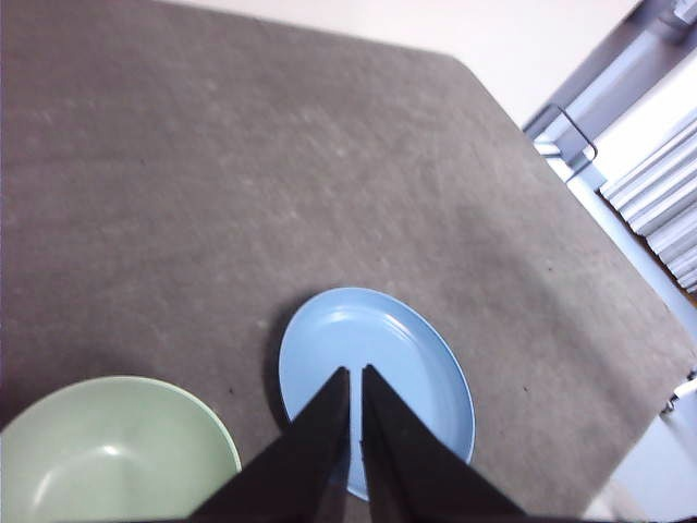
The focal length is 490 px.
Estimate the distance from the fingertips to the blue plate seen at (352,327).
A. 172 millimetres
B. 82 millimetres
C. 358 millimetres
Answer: C
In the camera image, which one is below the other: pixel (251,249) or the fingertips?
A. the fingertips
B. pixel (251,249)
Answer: A
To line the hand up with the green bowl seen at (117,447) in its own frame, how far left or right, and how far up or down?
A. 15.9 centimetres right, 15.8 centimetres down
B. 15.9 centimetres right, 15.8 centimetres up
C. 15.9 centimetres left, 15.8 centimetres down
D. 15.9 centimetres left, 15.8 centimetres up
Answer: C
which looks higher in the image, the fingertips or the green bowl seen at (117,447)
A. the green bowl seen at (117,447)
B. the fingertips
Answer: B
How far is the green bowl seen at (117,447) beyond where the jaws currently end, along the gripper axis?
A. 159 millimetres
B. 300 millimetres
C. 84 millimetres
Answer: A
